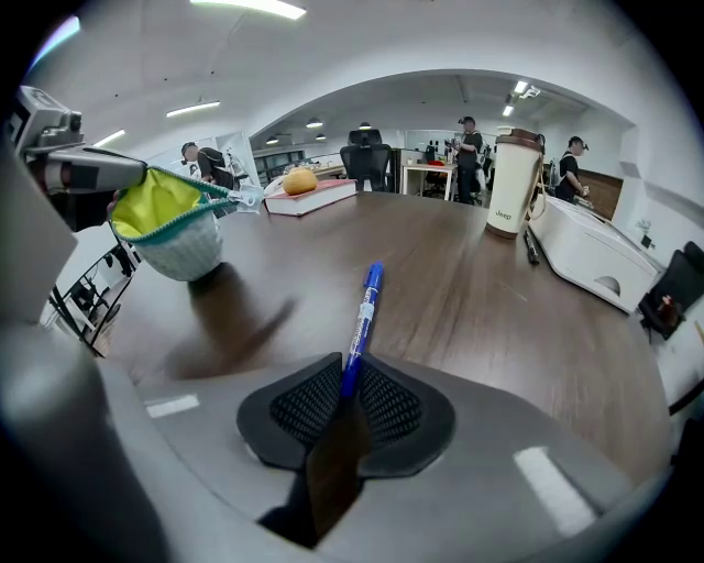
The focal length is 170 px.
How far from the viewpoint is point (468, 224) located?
286 mm

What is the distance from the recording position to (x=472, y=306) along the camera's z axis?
0.136 m

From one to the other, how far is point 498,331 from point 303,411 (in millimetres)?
158

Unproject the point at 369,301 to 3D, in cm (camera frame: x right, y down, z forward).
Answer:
(1.6, 2.3, 14.3)

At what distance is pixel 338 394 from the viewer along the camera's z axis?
0.317 ft

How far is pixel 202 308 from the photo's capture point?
162 millimetres

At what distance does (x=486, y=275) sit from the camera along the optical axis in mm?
167

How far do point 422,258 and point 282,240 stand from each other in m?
0.241

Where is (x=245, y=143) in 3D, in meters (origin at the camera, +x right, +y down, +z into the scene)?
(-3.098, -3.879, 3.594)

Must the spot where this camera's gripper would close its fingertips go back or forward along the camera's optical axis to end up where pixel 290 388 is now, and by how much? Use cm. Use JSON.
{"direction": "back", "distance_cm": 4.9}

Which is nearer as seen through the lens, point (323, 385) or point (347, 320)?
point (323, 385)

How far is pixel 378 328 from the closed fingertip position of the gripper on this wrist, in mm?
39

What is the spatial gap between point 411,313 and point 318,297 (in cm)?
9.1

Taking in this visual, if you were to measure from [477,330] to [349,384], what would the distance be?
0.370ft

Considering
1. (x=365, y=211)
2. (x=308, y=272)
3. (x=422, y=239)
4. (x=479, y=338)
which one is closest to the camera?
(x=479, y=338)

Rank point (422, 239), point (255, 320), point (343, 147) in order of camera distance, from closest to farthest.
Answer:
point (255, 320) → point (422, 239) → point (343, 147)

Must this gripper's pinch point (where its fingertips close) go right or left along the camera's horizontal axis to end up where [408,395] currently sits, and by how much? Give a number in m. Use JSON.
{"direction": "right", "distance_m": 0.031}

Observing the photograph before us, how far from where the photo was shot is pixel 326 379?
0.085 metres

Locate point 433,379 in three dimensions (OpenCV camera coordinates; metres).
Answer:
(0.038, 0.049, 0.065)

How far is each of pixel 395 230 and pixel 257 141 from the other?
6026 millimetres

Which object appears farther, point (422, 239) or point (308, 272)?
point (422, 239)

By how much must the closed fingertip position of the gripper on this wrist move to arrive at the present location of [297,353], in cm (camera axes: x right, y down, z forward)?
(-3.4, 0.7, 1.1)

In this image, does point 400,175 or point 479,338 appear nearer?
point 479,338

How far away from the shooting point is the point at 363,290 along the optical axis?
16.8 cm

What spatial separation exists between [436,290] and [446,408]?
0.129 m

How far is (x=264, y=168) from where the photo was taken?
14.033 feet

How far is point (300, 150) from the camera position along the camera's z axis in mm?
4465
